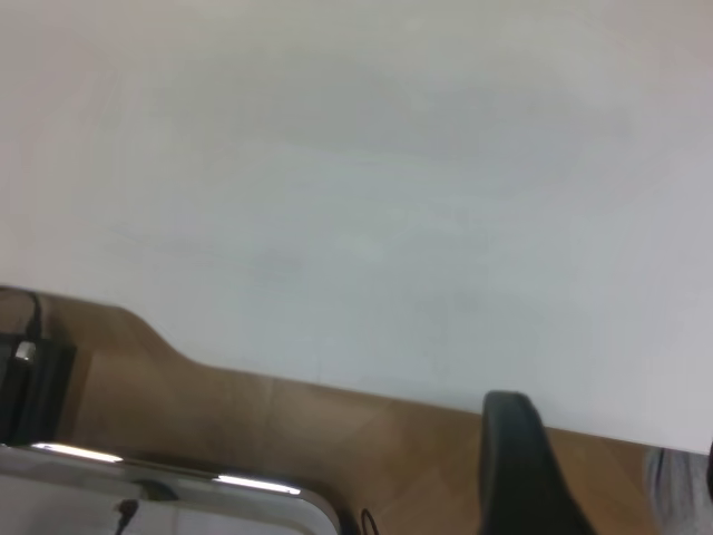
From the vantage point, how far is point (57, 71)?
42.0 centimetres

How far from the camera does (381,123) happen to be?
16.28 inches

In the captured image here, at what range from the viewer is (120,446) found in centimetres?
106.3

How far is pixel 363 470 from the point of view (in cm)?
103.2

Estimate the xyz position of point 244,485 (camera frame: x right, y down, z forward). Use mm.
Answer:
(-146, 293, 940)

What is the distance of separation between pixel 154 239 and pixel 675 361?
1.017ft

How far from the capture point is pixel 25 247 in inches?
15.86

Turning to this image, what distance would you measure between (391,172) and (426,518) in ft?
2.475

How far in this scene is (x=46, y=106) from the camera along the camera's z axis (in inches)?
16.39

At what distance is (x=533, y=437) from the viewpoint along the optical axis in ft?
0.347

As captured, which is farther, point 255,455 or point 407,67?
point 255,455

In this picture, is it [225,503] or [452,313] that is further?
[225,503]

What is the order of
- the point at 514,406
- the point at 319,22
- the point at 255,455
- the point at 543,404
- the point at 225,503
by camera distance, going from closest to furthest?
1. the point at 514,406
2. the point at 543,404
3. the point at 319,22
4. the point at 225,503
5. the point at 255,455

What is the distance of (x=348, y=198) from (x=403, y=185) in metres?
0.034

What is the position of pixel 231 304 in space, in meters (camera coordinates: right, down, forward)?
(-0.070, 0.019, 0.396)

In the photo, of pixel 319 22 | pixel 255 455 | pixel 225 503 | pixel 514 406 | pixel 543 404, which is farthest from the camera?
pixel 255 455

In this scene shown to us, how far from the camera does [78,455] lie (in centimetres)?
97.2

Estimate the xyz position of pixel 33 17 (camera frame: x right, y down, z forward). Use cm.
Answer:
(-19.7, -16.0, 42.6)

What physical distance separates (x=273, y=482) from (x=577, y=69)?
76.2cm

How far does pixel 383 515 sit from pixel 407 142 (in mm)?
758

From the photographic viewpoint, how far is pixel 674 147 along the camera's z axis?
0.410 metres

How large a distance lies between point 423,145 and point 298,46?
0.328 feet
